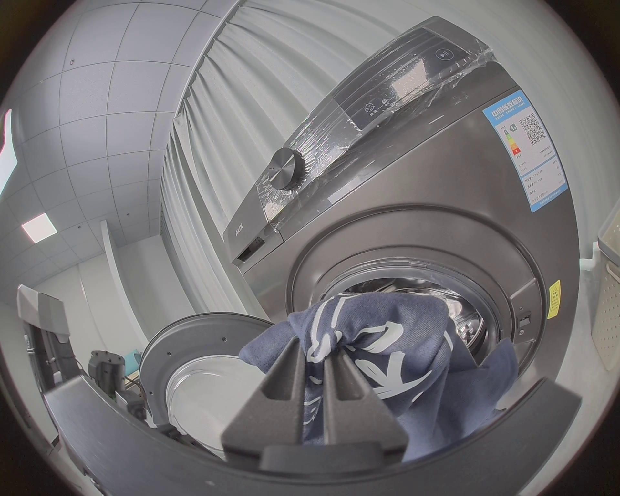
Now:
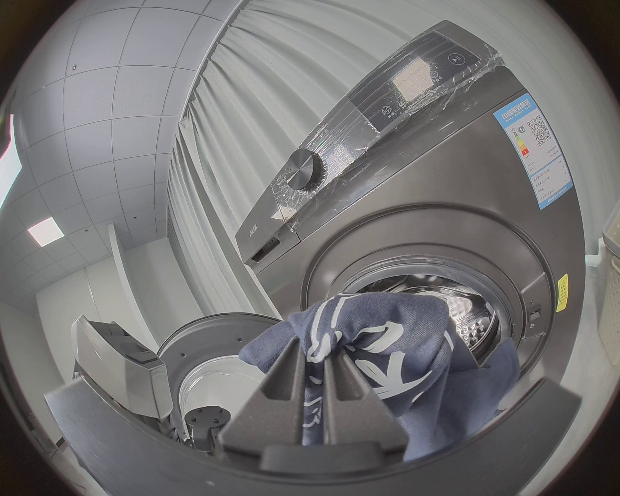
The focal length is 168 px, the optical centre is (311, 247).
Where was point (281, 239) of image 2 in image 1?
[265, 239]
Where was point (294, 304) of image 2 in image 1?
[281, 304]
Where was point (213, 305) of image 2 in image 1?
[205, 304]
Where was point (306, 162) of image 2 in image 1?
[288, 161]
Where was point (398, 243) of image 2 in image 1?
[380, 245]
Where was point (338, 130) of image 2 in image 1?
[321, 129]
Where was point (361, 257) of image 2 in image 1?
[344, 258]
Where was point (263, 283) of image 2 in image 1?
[250, 282]
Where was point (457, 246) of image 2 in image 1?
[441, 249]
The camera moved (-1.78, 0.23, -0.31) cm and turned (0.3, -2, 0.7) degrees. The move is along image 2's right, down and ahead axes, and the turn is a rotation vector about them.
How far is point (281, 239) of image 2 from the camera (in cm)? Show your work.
Match in image 1: (265, 239)
Lens distortion: small
Corrected for the turn = (265, 239) rotated by (-0.3, 2, -0.7) degrees = (271, 240)
Disparity in x = 271 − 281 = -10 px
Pixels from centre = 271 − 311 = -40 px
Depth = (focal length × move right − pixels from centre × move ahead) / disparity = (168 × (-1.78) − (-40) × (-0.31)) / (-10) = (-299.04 − 12.4) / (-10) = -311.44 / (-10) = 31.1 cm
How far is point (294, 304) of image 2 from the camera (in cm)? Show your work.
Match in image 1: (281, 304)
Lens distortion: small
Corrected for the turn = (281, 304) rotated by (-0.3, 2, -0.7) degrees = (288, 305)
Disparity in x = 288 − 294 = -6 px, too small to triangulate
Depth by eye ≈ 36.4 cm
